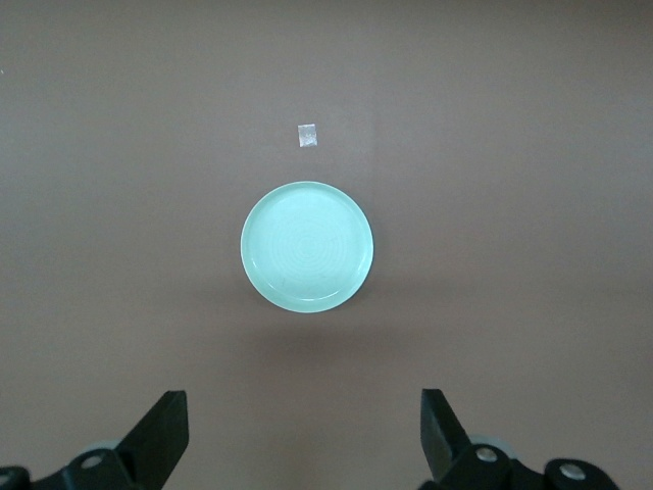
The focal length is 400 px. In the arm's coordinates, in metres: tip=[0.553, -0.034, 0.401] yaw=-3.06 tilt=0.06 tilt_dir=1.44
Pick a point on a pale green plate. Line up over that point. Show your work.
Pale green plate: at (307, 247)
Spot straight below the gripper: (326, 250)
Gap right in the image: about -0.027 m
Gap up in the image: about 0.004 m
Image right, in the arm's axes = (cos(yaw), sin(yaw)) = (cos(-3.06), sin(-3.06)) = (-0.997, -0.082)
Image up, in the arm's axes = (-sin(yaw), cos(yaw)) = (0.082, -0.997)
Move = gap right * image right + gap up * image up = -0.027 * (-0.997, -0.082) + 0.004 * (0.082, -0.997) = (0.027, -0.002) m
Goal = tip + move = (0.553, -0.034) + (0.027, -0.002) = (0.580, -0.036) m
Length of the move = sqrt(0.027^2 + (-0.002)^2) = 0.027 m
Lined up before moving (within 0.02 m)? 0.027 >= 0.02, so no
